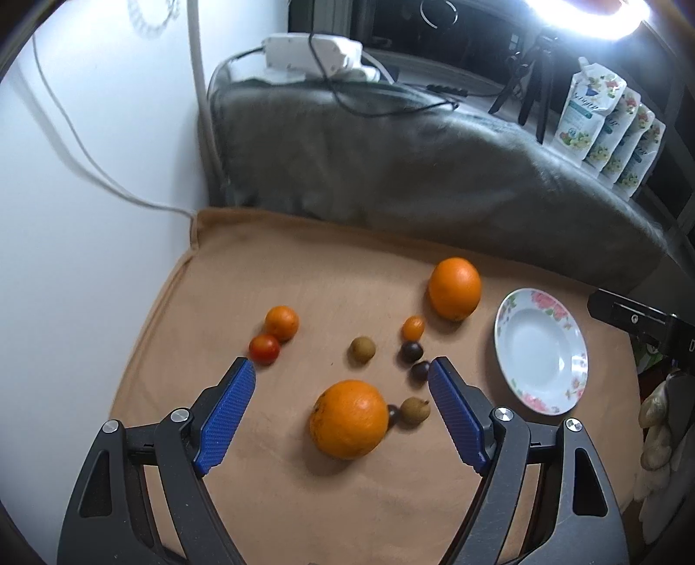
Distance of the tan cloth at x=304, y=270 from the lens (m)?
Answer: 0.345 m
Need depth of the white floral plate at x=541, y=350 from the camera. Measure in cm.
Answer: 29.0 cm
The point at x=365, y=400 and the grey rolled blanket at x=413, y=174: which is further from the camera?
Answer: the grey rolled blanket at x=413, y=174
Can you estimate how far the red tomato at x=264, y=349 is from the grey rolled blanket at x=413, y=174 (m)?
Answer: 0.255 m
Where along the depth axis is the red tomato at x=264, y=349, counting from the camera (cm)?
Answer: 26.2 cm
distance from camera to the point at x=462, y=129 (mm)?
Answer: 241 mm
